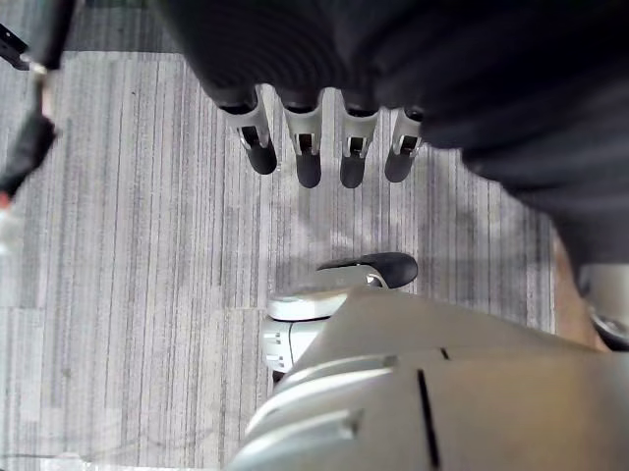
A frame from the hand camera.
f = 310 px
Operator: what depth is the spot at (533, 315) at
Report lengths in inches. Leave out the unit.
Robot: 22.1
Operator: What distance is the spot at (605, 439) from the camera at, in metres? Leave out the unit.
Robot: 0.064
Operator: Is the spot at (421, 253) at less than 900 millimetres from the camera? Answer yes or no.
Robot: yes
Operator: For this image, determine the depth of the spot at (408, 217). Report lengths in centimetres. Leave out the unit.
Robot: 57.5
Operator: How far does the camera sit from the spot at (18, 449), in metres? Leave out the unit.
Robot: 0.555
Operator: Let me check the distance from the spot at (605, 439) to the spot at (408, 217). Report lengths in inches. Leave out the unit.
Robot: 20.9
